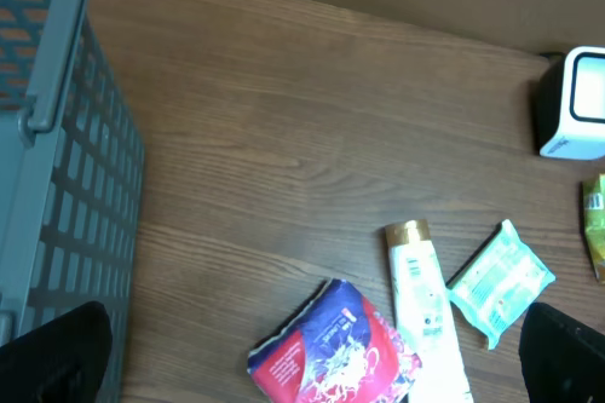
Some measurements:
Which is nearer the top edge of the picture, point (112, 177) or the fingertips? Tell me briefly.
Point (112, 177) is closer to the top edge than the fingertips.
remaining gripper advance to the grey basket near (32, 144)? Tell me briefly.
12 centimetres or so.
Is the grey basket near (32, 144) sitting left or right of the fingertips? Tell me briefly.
Left!
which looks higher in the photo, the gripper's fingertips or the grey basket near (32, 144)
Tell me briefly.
In the photo, the grey basket near (32, 144) appears higher than the gripper's fingertips.
